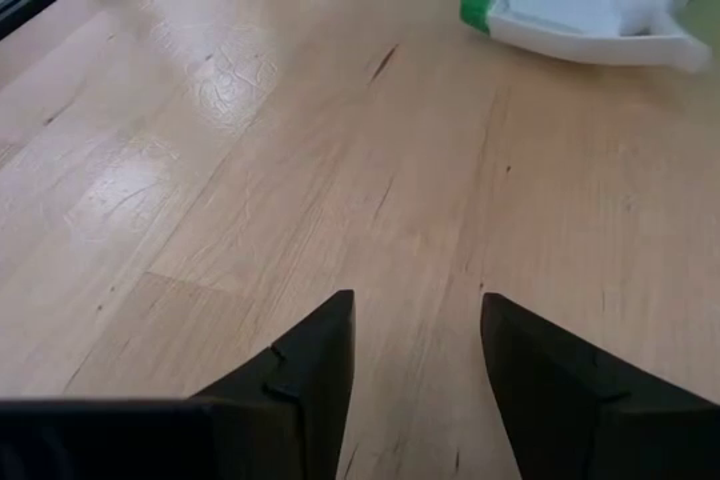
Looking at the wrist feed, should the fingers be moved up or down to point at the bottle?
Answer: up
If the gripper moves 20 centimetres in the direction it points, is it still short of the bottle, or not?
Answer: no
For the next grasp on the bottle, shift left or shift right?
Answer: right
